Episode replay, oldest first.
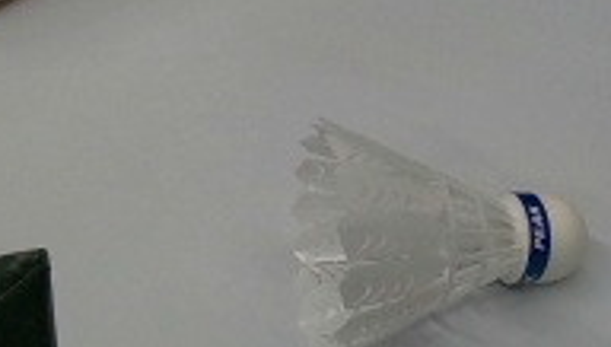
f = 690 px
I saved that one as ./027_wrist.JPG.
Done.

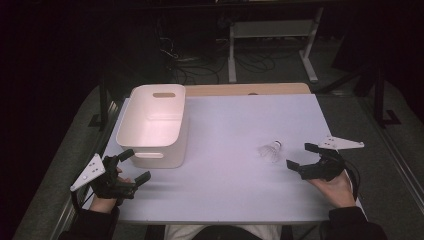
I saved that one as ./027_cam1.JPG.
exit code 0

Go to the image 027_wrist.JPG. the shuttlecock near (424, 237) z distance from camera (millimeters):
176
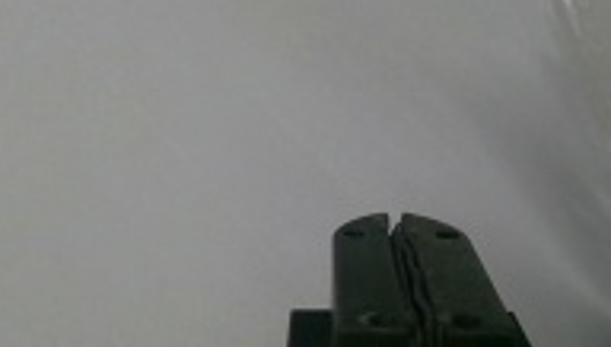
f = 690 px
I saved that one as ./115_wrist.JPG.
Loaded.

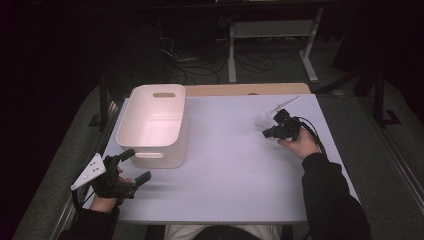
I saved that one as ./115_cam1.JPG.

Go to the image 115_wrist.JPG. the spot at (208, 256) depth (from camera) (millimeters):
151
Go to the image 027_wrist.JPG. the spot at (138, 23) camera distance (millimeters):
345
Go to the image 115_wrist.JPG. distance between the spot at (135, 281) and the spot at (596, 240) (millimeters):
98
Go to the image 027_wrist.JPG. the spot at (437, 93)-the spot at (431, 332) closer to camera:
spot at (431, 332)
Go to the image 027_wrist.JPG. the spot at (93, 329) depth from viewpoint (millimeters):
206
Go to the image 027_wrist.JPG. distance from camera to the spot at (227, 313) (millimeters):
202
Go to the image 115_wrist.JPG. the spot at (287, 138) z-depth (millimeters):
159
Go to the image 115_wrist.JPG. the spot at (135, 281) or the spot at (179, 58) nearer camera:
spot at (135, 281)
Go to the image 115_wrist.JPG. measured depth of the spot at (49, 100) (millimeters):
175
